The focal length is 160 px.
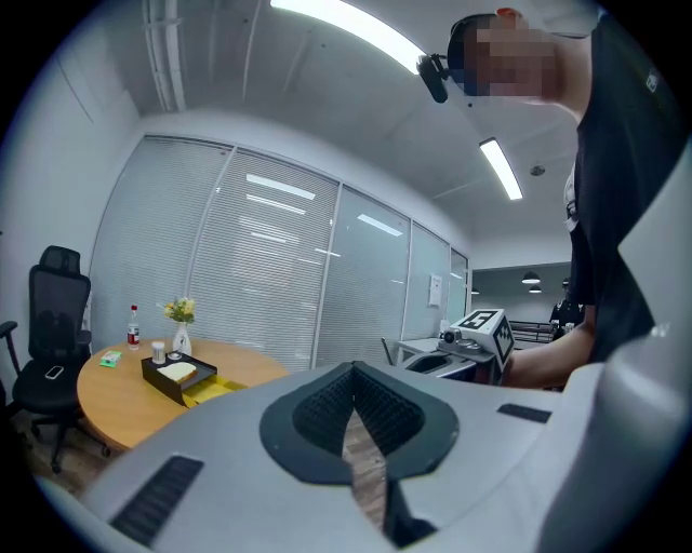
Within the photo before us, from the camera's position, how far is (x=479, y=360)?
0.543 feet

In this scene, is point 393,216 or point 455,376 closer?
point 455,376

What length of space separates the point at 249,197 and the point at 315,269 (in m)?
0.852

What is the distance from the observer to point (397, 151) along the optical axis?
6.599 ft

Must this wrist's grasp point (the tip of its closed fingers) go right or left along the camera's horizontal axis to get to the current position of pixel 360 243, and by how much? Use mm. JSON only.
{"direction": "right", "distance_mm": 129}

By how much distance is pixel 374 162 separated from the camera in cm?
183.8

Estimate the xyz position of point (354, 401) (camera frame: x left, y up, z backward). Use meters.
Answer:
(-0.005, -0.085, -0.096)

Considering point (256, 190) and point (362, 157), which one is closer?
point (256, 190)

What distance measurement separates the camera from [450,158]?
6.392 feet

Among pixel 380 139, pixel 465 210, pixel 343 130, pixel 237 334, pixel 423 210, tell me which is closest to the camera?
pixel 237 334

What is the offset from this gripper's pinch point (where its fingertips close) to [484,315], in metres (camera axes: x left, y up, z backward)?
(-0.212, -0.007, -0.102)

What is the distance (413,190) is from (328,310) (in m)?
2.118

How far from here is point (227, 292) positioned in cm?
108.0

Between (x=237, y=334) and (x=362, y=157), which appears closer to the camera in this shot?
(x=237, y=334)

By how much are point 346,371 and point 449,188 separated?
3.637 metres

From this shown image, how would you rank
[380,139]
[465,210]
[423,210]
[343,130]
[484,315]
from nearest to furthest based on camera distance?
1. [484,315]
2. [343,130]
3. [380,139]
4. [423,210]
5. [465,210]

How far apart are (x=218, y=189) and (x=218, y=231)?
0.376 m

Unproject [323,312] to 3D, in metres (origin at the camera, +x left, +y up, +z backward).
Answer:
(0.212, -0.311, -1.441)

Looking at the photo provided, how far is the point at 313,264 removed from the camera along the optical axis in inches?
55.75

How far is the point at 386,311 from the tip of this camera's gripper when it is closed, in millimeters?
1767

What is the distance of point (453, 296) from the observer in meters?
2.626

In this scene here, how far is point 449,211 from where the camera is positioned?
8.771 ft

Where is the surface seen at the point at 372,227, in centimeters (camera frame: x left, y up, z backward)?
(-27.9, 56.9, -175.7)

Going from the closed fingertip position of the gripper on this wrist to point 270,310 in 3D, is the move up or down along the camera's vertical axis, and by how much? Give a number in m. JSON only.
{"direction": "down", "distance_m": 0.207}

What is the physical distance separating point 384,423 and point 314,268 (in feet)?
4.590

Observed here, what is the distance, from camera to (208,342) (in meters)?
0.895

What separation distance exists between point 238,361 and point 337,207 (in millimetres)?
1508
